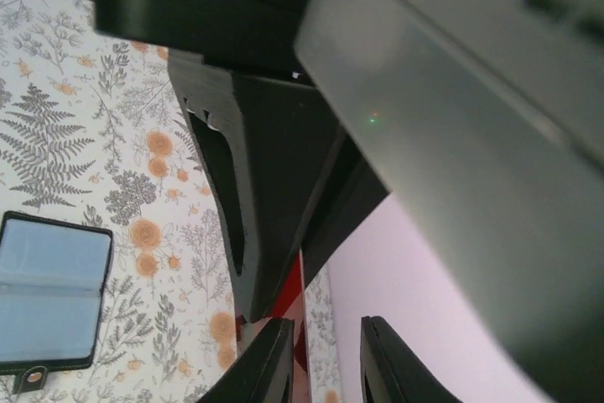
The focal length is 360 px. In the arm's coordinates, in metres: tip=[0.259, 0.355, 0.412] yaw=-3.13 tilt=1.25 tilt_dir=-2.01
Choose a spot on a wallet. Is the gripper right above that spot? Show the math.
Wallet: at (37, 314)
Where the gripper would land: left of the image
Gap right in the image ≈ 0.016 m
Gap up in the image ≈ 0.078 m
Image right, in the arm's axes = (cos(yaw), sin(yaw)) = (cos(-3.13), sin(-3.13)) = (-1.000, -0.012)
Image up, in the arm's axes = (-sin(yaw), cos(yaw)) = (0.012, -1.000)
Move = gap right * image right + gap up * image up = 0.016 * (-1.000, -0.012) + 0.078 * (0.012, -1.000) = (-0.015, -0.078) m
New position = tip + move = (0.259, 0.355) + (-0.015, -0.078) = (0.244, 0.277) m
Distance to move = sqrt((-0.015)^2 + (-0.078)^2) = 0.079 m
Lined up (within 0.02 m)? 0.079 >= 0.02, so no
